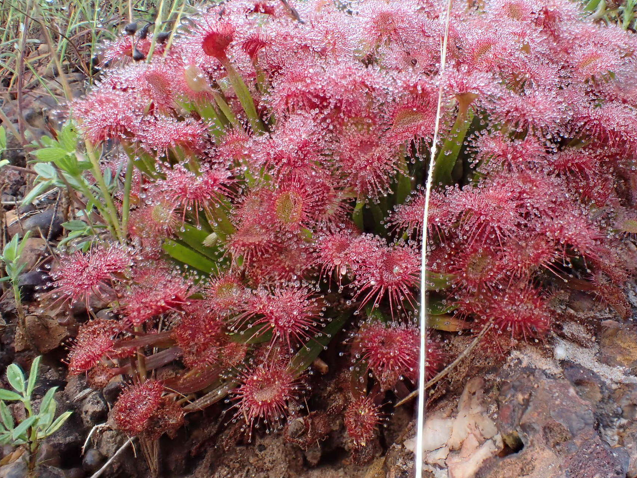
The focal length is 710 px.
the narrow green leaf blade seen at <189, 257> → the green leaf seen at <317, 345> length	2.8cm
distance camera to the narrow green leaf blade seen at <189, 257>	12.7cm
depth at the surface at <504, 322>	11.8cm
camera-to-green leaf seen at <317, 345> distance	12.7cm
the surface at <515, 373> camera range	11.8cm
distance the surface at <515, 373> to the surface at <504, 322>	0.9cm
